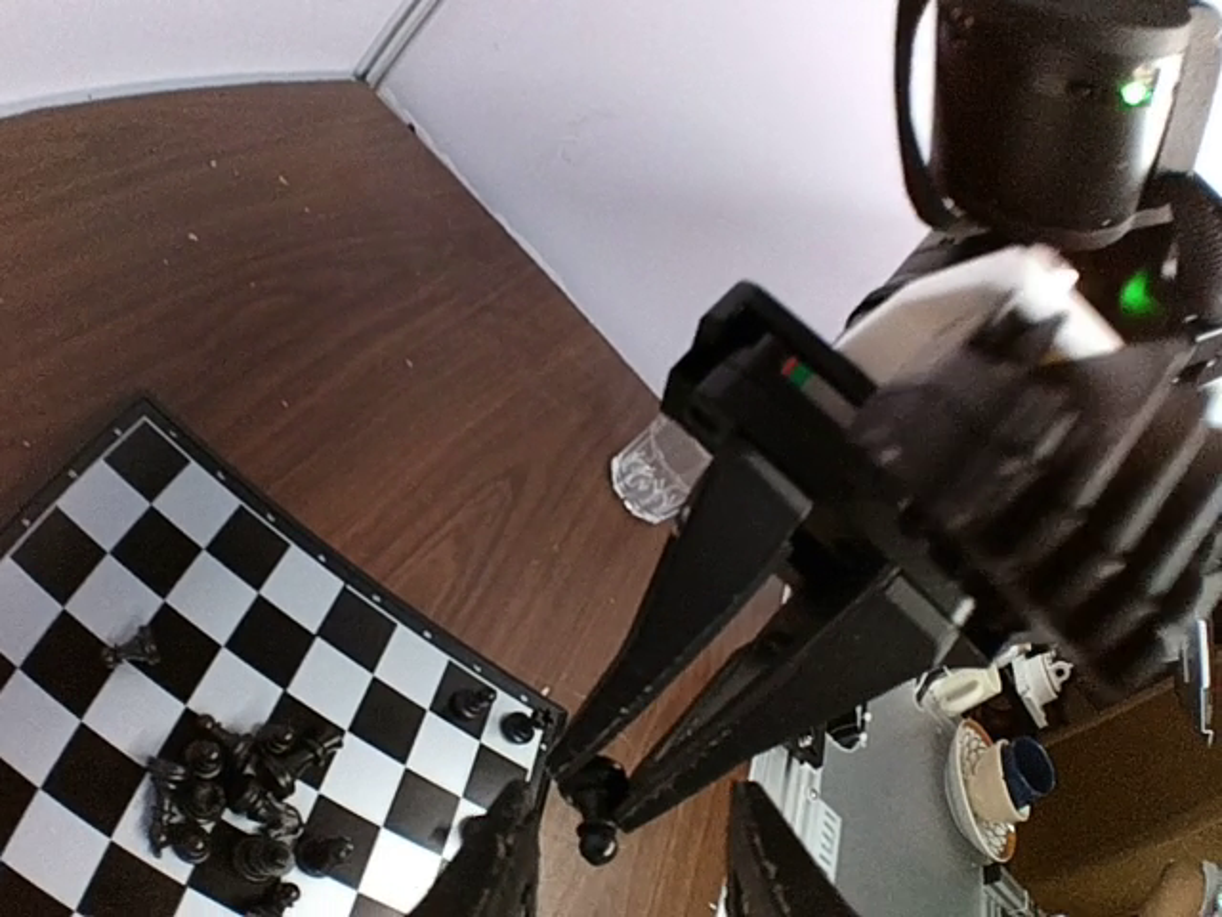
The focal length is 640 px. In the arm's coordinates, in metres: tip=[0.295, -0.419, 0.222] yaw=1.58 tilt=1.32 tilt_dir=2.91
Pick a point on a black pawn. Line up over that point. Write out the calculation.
Black pawn: at (319, 854)
Going straight down, the gripper lands at: (296, 878)
Gap right in the picture ≈ 0.006 m
Gap up in the picture ≈ 0.012 m
Picture right, in the arm's axes = (cos(yaw), sin(yaw)) = (cos(1.58), sin(1.58)) = (-0.009, 1.000)
Picture up, in the arm's axes = (-sin(yaw), cos(yaw)) = (-1.000, -0.009)
Move = gap right × picture right + gap up × picture up = 0.006 × (-0.009, 1.000) + 0.012 × (-1.000, -0.009) = (-0.012, 0.006) m
Target = tip + move = (0.295, -0.419) + (-0.012, 0.006) = (0.283, -0.413) m
Distance to move = √((-0.012)² + 0.006²) = 0.013 m
Already lined up (within 0.02 m)? 0.013 < 0.02, so yes
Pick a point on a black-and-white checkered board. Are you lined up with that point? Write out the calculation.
Black-and-white checkered board: at (149, 535)
Going straight down, the gripper lands at: (296, 878)
Gap right in the picture ≈ -0.106 m
Gap up in the picture ≈ 0.110 m
Picture right, in the arm's axes = (cos(yaw), sin(yaw)) = (cos(1.58), sin(1.58)) = (-0.009, 1.000)
Picture up, in the arm's axes = (-sin(yaw), cos(yaw)) = (-1.000, -0.009)
Move = gap right × picture right + gap up × picture up = -0.106 × (-0.009, 1.000) + 0.110 × (-1.000, -0.009) = (-0.109, -0.107) m
Target = tip + move = (0.295, -0.419) + (-0.109, -0.107) = (0.186, -0.526) m
Distance to move = √((-0.109)² + (-0.107)²) = 0.153 m
Lined up (within 0.02 m)? 0.153 ≥ 0.02, so no
